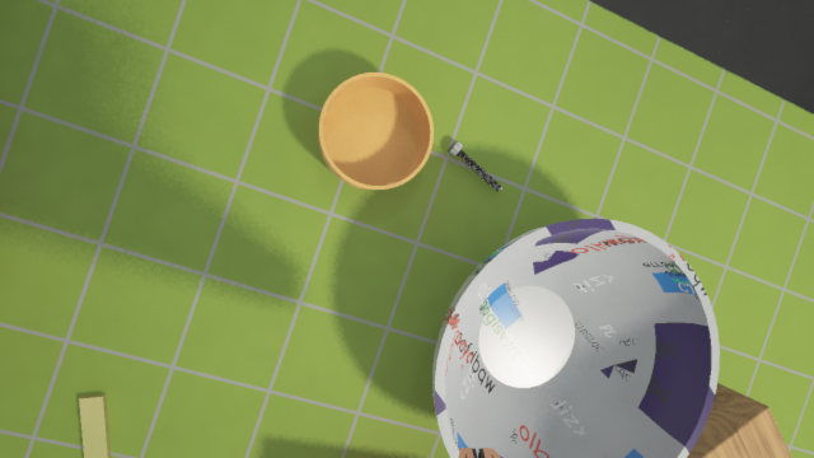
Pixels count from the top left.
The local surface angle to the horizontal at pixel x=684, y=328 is 71 degrees.
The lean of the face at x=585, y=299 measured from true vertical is 45 degrees.
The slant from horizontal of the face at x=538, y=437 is 51 degrees.
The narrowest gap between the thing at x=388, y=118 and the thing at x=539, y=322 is 4.7 centimeters.
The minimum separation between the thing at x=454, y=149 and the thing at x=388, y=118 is 1.3 centimeters.
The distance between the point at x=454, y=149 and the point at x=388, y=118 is 3.5 centimeters.
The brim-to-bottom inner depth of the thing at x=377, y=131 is 2.0 centimeters.
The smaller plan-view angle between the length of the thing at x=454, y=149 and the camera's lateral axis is 40 degrees.
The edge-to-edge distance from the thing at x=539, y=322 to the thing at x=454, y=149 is 3.3 centimeters.
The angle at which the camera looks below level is 77 degrees.
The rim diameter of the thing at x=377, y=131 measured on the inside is 4.6 centimeters.
